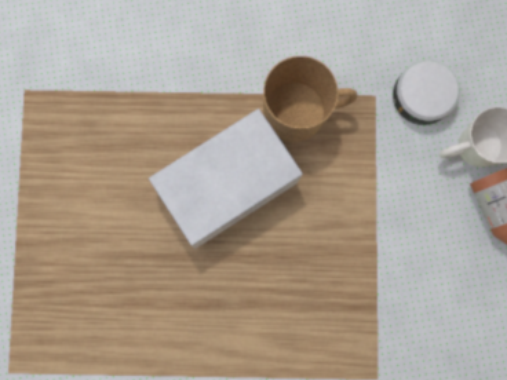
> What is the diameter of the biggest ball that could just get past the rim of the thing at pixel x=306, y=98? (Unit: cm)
9 centimeters.
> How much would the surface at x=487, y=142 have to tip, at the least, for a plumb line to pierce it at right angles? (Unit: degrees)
0°.
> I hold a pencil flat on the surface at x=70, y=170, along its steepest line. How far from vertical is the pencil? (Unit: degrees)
90°.
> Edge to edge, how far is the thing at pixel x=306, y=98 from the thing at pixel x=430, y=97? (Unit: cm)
6 centimeters.
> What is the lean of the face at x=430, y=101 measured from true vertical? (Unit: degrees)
90°.
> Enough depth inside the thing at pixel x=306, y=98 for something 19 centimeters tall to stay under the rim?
No.
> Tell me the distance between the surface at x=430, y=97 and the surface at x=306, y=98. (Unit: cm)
17 centimeters.
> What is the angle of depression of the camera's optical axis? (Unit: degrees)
81°.
